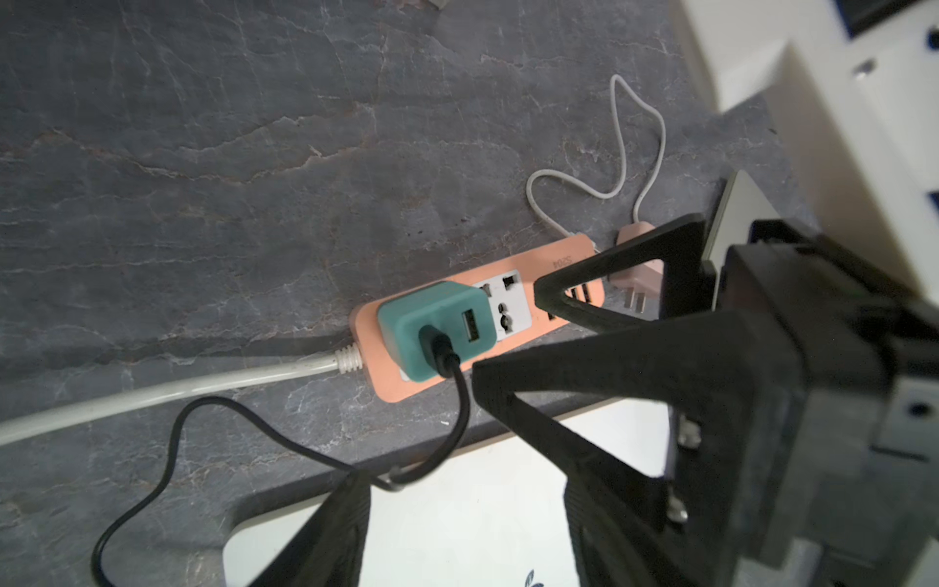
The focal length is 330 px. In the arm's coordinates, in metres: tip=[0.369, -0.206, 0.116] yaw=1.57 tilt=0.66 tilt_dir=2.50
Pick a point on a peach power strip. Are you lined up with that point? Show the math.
Peach power strip: at (555, 255)
Spot straight below the gripper: (389, 396)
Error right in the image ≈ 0.095 m
Error up in the image ≈ 0.078 m
Image right, in the arm's axes = (cos(yaw), sin(yaw)) = (cos(1.57), sin(1.57)) = (0.001, 1.000)
Image up, in the arm's axes = (-sin(yaw), cos(yaw)) = (-1.000, 0.001)
Move = error right × image right + error up × image up = 0.095 × (0.001, 1.000) + 0.078 × (-1.000, 0.001) = (-0.078, 0.095) m
New position = tip + move = (0.369, -0.206) + (-0.078, 0.095) = (0.291, -0.111) m
Distance to move = √((-0.078)² + 0.095²) = 0.123 m
Lined up (within 0.02 m)? 0.123 ≥ 0.02, so no
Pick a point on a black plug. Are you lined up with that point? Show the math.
Black plug: at (441, 357)
Spot straight below the gripper: (389, 396)
Error right in the image ≈ 0.004 m
Error up in the image ≈ 0.029 m
Image right, in the arm's axes = (cos(yaw), sin(yaw)) = (cos(1.57), sin(1.57)) = (0.001, 1.000)
Image up, in the arm's axes = (-sin(yaw), cos(yaw)) = (-1.000, 0.001)
Move = error right × image right + error up × image up = 0.004 × (0.001, 1.000) + 0.029 × (-1.000, 0.001) = (-0.029, 0.004) m
New position = tip + move = (0.369, -0.206) + (-0.029, 0.004) = (0.340, -0.202) m
Distance to move = √((-0.029)² + 0.004²) = 0.029 m
Lined up (within 0.02 m)? 0.029 ≥ 0.02, so no
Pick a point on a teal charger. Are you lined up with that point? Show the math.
Teal charger: at (451, 306)
Spot straight below the gripper: (389, 396)
Error right in the image ≈ 0.012 m
Error up in the image ≈ 0.048 m
Image right, in the arm's axes = (cos(yaw), sin(yaw)) = (cos(1.57), sin(1.57)) = (0.001, 1.000)
Image up, in the arm's axes = (-sin(yaw), cos(yaw)) = (-1.000, 0.001)
Move = error right × image right + error up × image up = 0.012 × (0.001, 1.000) + 0.048 × (-1.000, 0.001) = (-0.048, 0.012) m
New position = tip + move = (0.369, -0.206) + (-0.048, 0.012) = (0.321, -0.194) m
Distance to move = √((-0.048)² + 0.012²) = 0.049 m
Lined up (within 0.02 m)? 0.049 ≥ 0.02, so no
